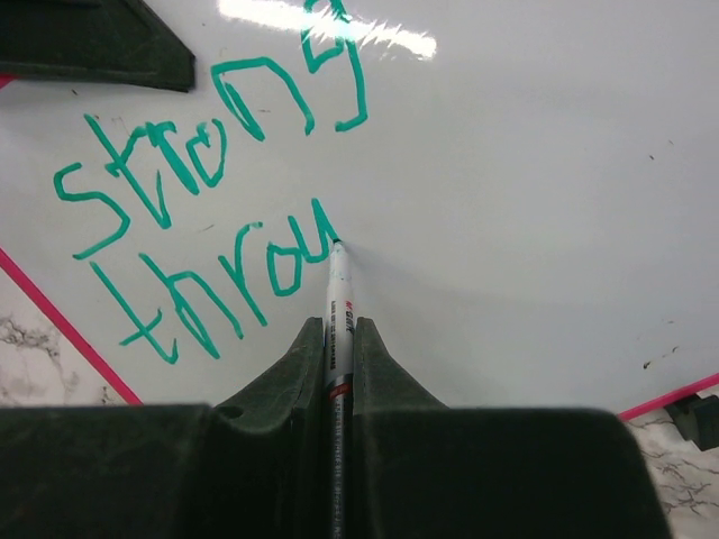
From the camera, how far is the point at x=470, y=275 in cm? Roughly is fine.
Approximately 20cm
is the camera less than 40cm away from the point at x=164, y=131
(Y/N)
Y
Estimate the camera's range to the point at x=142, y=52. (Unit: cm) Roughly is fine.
Approximately 15cm
